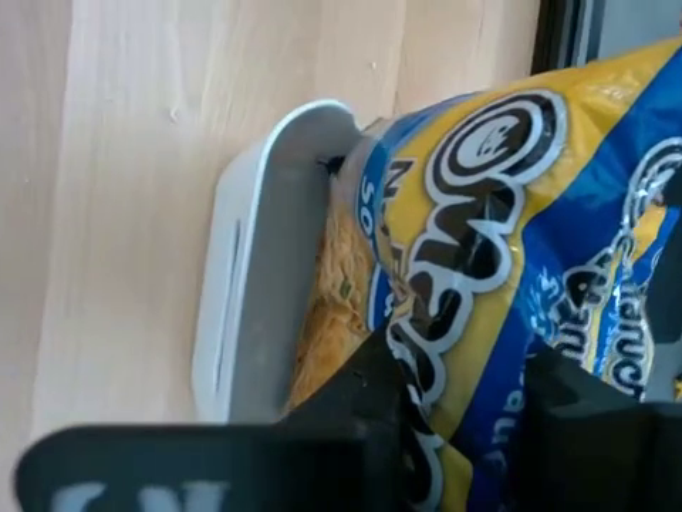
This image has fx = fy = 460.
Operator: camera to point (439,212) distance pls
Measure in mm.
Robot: approx. 78mm
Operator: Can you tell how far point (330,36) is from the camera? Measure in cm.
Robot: approx. 21cm
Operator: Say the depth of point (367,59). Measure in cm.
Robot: approx. 22cm
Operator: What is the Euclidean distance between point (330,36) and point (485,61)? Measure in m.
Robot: approx. 0.10m
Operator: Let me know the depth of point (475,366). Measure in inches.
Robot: approx. 3in
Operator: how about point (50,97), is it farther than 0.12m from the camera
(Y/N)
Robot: Y
